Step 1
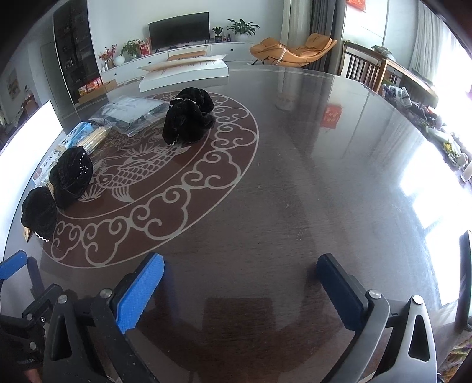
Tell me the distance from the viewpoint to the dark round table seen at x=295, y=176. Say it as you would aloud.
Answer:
sixteen centimetres
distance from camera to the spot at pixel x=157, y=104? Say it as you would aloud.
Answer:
twenty-four centimetres
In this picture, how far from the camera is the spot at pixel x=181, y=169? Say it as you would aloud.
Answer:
seventeen centimetres
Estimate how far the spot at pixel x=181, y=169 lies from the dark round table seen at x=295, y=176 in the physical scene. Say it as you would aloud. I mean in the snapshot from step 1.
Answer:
eleven centimetres
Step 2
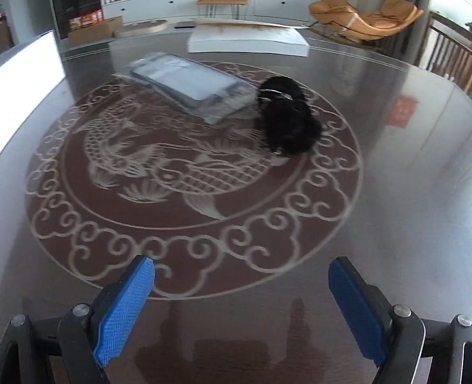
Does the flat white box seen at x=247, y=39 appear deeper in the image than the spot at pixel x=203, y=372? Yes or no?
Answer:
yes
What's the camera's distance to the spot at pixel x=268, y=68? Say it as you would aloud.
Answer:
thirty-four centimetres
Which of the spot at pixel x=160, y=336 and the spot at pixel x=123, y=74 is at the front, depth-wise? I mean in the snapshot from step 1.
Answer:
the spot at pixel x=160, y=336
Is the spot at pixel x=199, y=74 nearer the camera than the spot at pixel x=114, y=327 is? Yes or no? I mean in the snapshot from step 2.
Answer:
no
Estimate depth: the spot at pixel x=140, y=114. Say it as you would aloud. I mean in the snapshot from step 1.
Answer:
twenty-two centimetres
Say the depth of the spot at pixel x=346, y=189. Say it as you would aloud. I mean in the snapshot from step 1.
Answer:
fifteen centimetres
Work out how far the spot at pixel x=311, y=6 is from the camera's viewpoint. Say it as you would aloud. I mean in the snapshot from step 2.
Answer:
one hundred fifty-nine centimetres
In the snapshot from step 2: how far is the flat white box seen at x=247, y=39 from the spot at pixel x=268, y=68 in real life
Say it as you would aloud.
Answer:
nine centimetres
